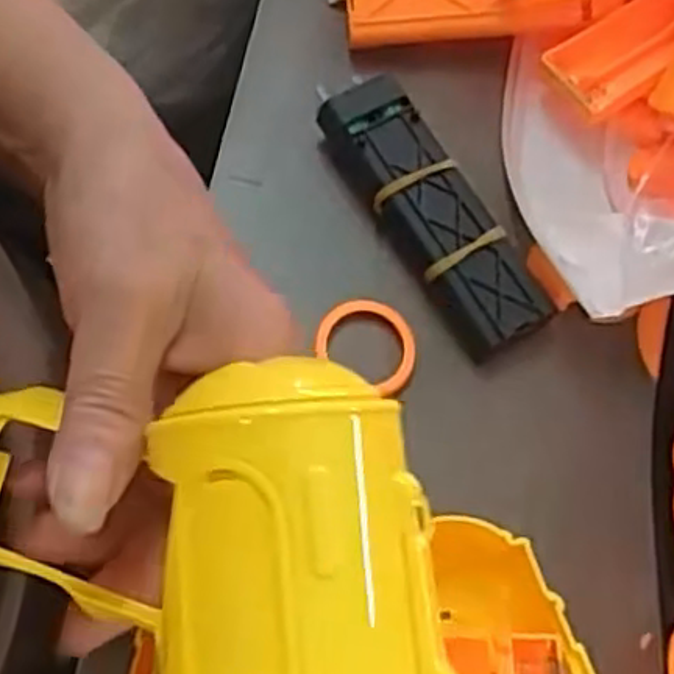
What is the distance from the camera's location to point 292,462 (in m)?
0.187

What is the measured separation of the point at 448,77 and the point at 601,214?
9.0 cm

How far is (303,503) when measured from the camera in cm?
18.7

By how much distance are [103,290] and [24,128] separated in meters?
0.073

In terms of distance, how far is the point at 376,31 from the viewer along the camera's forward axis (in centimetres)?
36.3

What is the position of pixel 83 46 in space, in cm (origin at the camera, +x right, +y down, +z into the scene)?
(-7.5, -8.5, 25.4)

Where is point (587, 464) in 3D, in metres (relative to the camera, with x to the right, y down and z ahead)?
(0.087, 0.042, 0.344)

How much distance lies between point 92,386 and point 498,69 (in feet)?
0.809

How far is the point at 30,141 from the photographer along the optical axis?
0.826 feet

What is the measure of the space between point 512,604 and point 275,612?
112mm

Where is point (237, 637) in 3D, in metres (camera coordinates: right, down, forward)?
(-0.020, 0.056, 0.189)

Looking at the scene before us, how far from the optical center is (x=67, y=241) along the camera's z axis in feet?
0.717

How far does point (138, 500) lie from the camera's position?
25.0 cm

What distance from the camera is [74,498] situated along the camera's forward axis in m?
0.195

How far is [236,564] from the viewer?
19.0cm

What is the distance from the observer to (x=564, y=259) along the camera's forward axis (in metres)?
0.327

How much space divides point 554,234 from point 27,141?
7.39 inches
